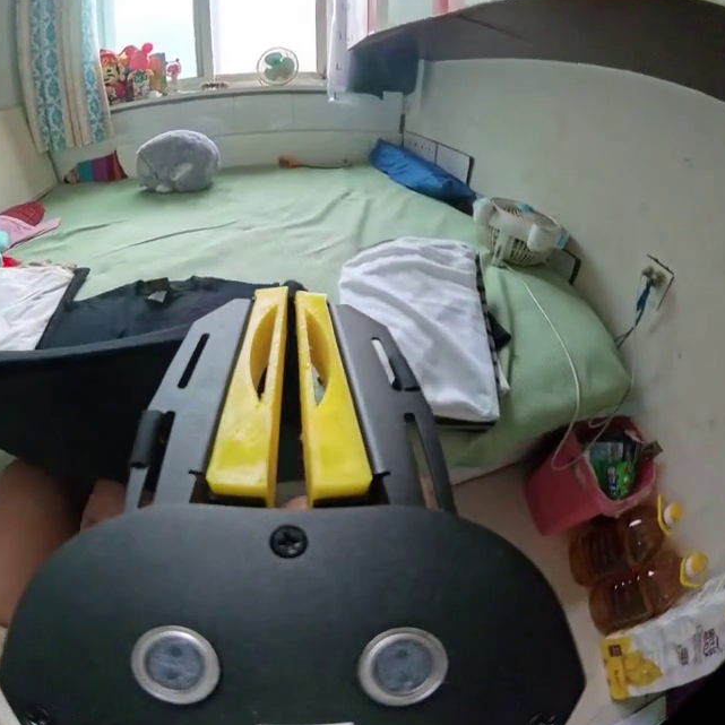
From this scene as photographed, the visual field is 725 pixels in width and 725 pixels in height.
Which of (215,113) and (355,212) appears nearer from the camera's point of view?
(355,212)

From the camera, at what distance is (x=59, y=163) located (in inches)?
39.26

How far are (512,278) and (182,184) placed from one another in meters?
1.342

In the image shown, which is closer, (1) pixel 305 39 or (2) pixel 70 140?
(2) pixel 70 140

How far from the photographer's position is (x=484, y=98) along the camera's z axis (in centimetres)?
93.1

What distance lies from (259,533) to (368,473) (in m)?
0.027

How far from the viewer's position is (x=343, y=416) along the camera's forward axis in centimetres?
7.7

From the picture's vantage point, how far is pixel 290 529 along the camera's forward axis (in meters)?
0.052

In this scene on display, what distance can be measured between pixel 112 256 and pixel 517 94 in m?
1.447

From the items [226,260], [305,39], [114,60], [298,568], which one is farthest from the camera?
[305,39]

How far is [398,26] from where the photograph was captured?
0.554 metres

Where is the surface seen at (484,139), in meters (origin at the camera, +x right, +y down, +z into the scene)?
(0.536, -0.849, 1.027)

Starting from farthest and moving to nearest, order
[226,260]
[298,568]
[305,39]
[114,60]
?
[305,39] > [114,60] > [226,260] > [298,568]

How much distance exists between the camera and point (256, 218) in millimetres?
927

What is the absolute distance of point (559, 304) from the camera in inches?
27.70

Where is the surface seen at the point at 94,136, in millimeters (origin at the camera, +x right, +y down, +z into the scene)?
(-1367, -1134, 943)

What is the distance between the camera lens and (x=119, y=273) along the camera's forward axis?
62.8cm

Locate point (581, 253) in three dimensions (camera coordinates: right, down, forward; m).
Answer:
(0.680, -0.286, 0.810)

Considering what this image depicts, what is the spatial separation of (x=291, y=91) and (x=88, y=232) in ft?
4.143

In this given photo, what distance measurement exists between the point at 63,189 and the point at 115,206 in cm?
65.6

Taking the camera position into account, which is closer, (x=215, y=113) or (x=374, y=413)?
(x=374, y=413)

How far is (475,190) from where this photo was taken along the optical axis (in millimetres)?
1178

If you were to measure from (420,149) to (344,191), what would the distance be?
675mm
